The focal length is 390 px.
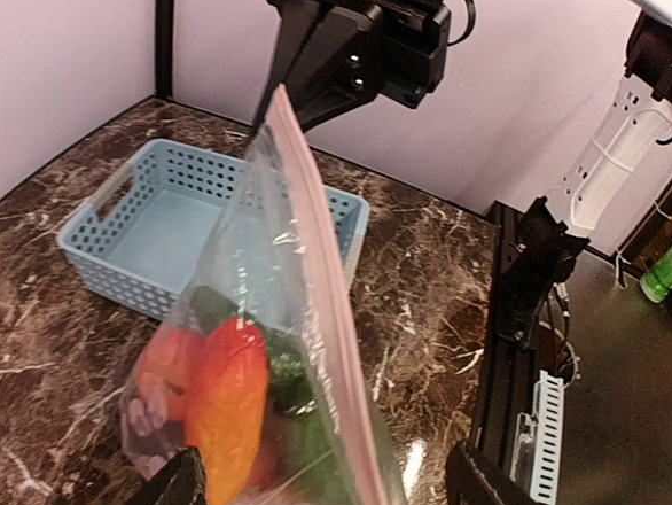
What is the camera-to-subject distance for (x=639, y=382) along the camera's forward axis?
46.5cm

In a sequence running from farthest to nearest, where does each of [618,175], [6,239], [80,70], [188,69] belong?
[188,69] > [80,70] > [6,239] > [618,175]

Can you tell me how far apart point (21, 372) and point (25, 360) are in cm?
1.4

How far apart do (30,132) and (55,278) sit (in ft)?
0.940

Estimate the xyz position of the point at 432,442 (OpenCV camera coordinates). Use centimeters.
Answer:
(10.1, 19.3, 36.2)

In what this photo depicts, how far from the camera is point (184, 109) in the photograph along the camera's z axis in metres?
0.685

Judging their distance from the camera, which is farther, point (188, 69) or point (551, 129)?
point (188, 69)

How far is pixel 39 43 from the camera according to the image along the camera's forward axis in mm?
416

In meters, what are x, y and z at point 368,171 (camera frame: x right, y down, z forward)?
(0.056, -0.137, 0.660)

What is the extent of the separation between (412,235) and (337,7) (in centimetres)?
43.5

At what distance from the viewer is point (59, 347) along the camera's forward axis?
33.3cm

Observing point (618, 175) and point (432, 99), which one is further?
point (432, 99)

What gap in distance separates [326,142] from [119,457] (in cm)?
63.3

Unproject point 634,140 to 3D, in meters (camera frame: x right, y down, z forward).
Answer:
(0.314, -0.117, 0.319)

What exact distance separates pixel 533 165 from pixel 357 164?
320 mm

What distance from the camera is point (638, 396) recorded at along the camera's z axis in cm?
44.6

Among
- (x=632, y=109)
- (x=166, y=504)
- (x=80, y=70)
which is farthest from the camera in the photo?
(x=80, y=70)

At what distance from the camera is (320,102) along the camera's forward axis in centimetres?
20.0

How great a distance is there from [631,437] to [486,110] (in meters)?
0.555

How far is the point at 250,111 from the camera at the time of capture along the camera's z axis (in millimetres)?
749

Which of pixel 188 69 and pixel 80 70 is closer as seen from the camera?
pixel 80 70

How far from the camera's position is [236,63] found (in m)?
0.685

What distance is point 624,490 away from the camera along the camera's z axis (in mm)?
341
